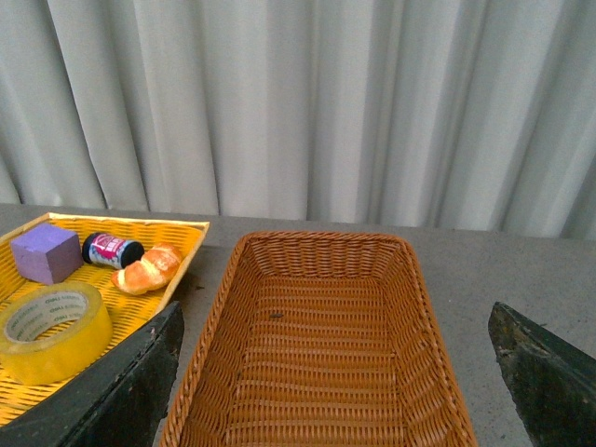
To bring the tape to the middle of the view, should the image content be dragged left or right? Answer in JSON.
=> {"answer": "right"}
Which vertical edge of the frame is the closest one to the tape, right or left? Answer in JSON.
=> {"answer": "left"}
